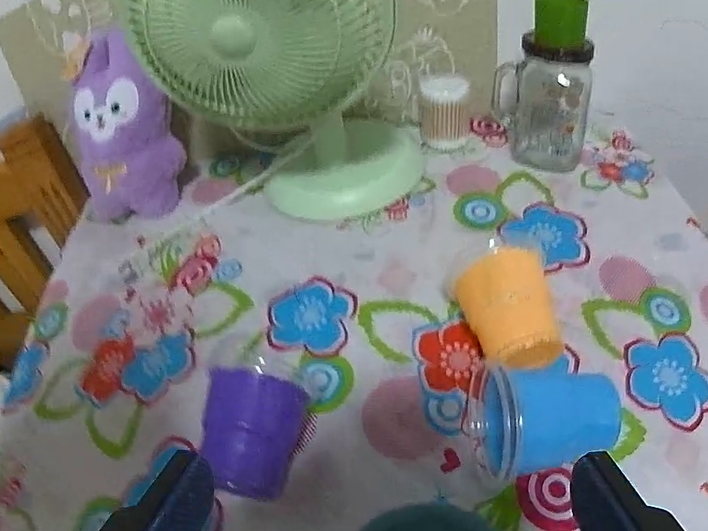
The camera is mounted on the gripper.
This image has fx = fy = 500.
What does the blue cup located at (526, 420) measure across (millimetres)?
58 mm
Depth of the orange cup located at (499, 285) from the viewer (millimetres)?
331 mm
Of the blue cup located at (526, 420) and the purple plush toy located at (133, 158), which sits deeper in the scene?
the purple plush toy
